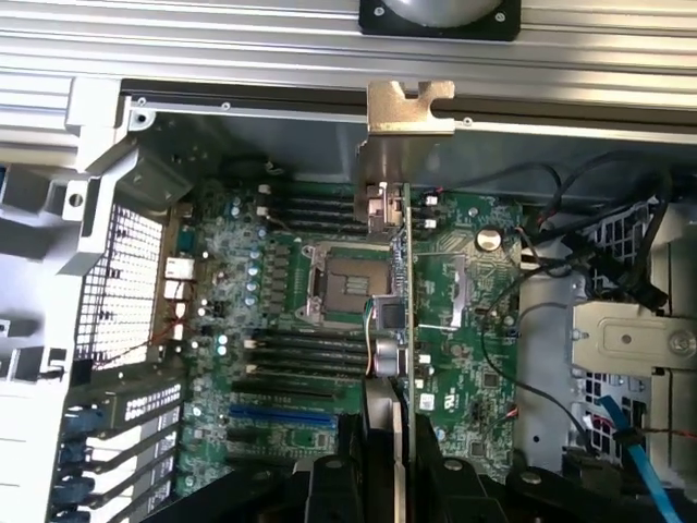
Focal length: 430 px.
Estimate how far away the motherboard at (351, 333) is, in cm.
37.6
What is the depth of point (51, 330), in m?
0.23
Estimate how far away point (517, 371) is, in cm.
37.5
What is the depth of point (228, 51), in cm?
43.3
